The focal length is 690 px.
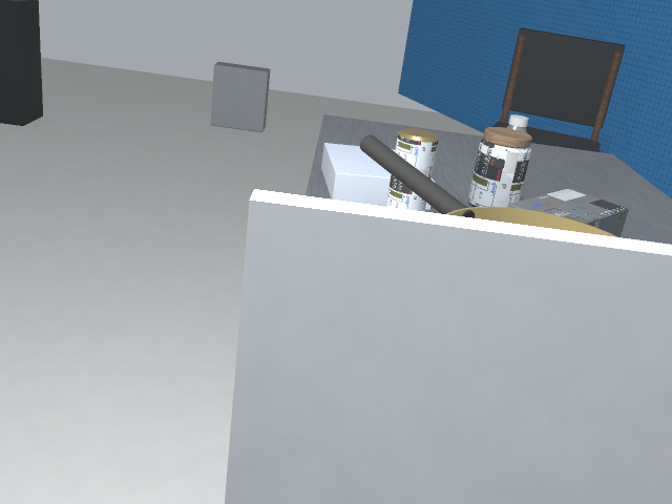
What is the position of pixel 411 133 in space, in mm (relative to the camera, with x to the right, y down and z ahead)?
(96, -151, 877)

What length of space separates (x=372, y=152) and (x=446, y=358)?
15.41 inches

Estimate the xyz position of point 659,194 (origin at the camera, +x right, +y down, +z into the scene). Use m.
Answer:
(0.612, -0.108, 1.283)

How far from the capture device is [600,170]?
4.586 ft

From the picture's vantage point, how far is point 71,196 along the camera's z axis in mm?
2758

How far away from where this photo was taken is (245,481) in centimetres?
47.3

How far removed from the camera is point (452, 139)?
1.486 m

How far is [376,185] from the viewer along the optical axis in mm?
1000

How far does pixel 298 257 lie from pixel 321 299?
3.1 centimetres

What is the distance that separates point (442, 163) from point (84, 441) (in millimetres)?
952

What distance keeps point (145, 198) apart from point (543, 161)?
6.157 ft

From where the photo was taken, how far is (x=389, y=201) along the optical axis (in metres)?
0.915

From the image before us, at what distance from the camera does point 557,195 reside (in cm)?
97.1

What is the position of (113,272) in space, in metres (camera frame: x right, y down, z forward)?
(-0.709, 0.065, 2.207)

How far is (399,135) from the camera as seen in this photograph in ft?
2.888

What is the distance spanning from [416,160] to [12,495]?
40.31 inches

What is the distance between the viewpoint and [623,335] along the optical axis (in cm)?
42.0
